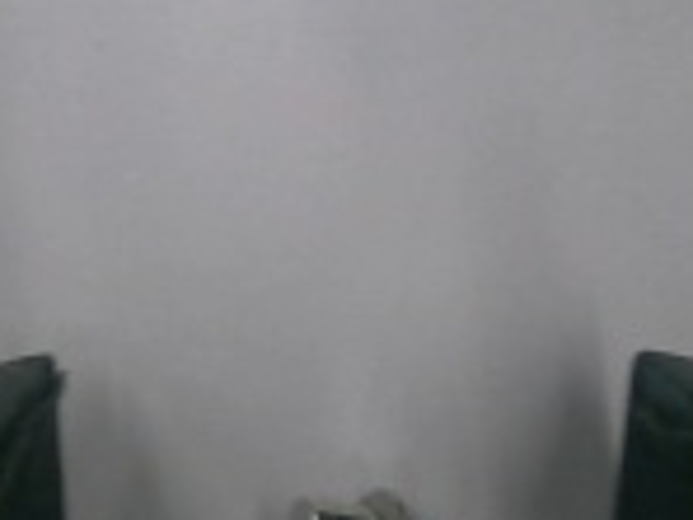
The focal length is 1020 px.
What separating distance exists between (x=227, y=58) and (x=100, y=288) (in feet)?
0.093

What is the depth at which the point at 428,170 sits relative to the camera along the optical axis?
112 millimetres

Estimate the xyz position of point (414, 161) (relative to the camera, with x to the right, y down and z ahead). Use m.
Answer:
(0.007, -0.010, 0.112)

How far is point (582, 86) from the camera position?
0.114 meters

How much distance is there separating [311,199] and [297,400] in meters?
0.022

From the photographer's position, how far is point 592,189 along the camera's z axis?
0.113m

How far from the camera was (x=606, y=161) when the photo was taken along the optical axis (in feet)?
0.373

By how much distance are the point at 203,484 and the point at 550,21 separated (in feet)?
0.204

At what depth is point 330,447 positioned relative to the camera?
109mm

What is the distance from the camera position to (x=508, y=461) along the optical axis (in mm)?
110

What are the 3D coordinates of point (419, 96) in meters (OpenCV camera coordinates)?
(0.007, -0.017, 0.113)

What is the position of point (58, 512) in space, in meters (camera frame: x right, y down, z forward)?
(-0.026, 0.023, 0.087)

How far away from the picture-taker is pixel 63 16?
11.1 cm

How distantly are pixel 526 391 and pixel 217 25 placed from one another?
2.03 inches

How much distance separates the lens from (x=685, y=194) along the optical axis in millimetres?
114

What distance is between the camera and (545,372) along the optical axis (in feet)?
0.364
